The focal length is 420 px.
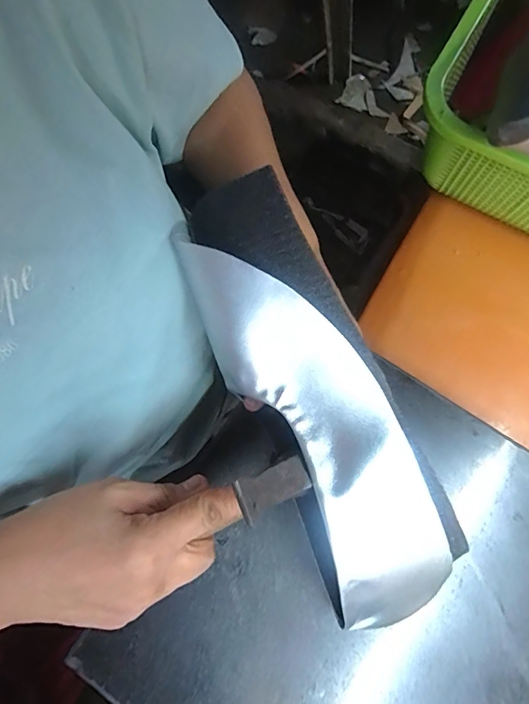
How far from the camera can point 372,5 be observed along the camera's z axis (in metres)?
1.004

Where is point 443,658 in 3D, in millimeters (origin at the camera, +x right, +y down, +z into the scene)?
(126, 215, 296)

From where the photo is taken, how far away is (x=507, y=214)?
0.358 m

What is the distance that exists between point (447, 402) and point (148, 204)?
26.4 centimetres

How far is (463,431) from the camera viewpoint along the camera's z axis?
0.329m

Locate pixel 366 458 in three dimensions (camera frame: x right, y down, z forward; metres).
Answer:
(0.062, 0.065, 0.258)

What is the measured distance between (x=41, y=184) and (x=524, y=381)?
37.9 centimetres

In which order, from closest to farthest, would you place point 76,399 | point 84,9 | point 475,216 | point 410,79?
point 84,9, point 76,399, point 475,216, point 410,79

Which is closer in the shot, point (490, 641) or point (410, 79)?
point (490, 641)

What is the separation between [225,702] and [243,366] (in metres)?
0.236

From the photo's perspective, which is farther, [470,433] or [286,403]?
[470,433]

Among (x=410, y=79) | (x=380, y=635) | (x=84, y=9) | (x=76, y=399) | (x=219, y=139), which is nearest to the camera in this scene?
(x=84, y=9)

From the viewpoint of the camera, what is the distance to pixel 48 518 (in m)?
0.229

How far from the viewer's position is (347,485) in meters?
0.257

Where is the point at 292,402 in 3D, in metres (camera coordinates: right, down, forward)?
(0.018, 0.033, 0.273)

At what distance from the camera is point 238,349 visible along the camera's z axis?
27.2cm

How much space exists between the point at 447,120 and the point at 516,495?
27.9cm

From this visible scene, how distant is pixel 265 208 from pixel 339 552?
20.7cm

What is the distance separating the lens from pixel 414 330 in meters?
0.380

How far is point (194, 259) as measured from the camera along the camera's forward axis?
0.859 feet

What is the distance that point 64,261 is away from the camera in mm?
228

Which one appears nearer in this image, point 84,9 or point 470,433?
point 84,9
